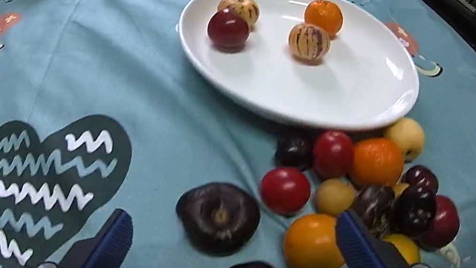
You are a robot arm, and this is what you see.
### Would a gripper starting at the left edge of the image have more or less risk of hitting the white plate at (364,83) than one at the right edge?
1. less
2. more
1.

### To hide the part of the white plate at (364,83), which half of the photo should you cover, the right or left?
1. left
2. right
2.

